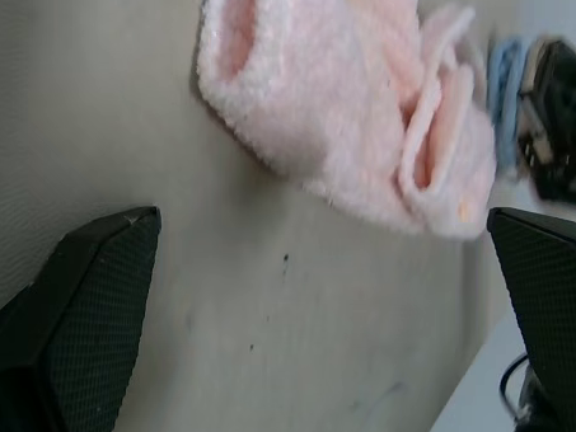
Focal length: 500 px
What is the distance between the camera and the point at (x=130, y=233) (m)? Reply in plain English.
The distance between the lens and the point at (x=130, y=233) is 0.084 m.
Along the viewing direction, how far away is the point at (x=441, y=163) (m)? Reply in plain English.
Seen from the camera, the point at (x=441, y=163) lies at a depth of 0.188 m.
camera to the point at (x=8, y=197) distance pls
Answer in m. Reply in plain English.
The z-distance from the camera to the point at (x=8, y=197) is 0.077 m.
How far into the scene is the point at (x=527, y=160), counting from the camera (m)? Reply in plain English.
Relative to the camera, the point at (x=527, y=160) sits at a depth of 0.306 m.
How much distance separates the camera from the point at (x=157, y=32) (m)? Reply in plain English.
Relative to the camera, the point at (x=157, y=32) sits at a depth of 0.099 m.
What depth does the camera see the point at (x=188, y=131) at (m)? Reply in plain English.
The distance from the camera to the point at (x=188, y=131) comes out to 0.109 m.
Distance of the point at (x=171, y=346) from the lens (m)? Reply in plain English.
The depth of the point at (x=171, y=346) is 0.110 m.
